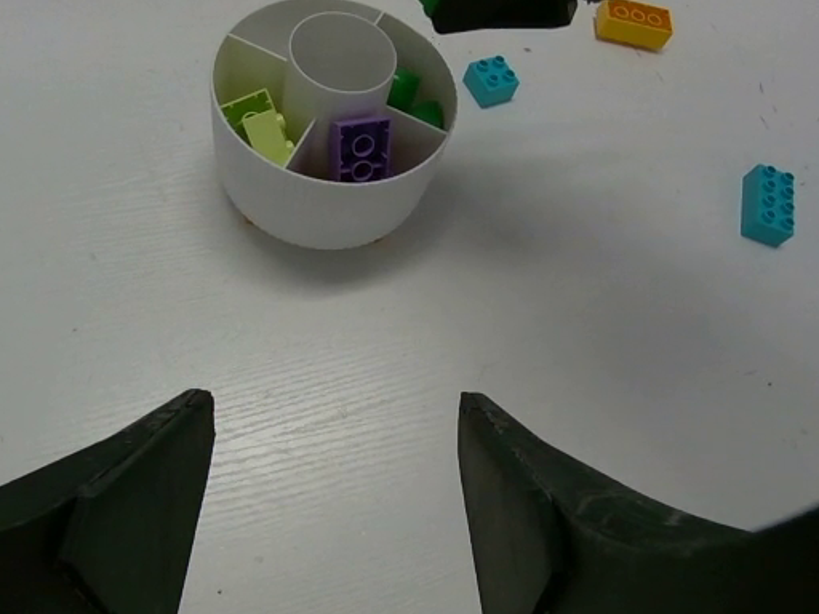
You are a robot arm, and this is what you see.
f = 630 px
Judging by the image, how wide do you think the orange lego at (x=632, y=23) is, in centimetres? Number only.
3.9
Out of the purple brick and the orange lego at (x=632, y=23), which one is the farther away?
orange lego
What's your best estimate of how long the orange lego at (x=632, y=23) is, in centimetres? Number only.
6.9
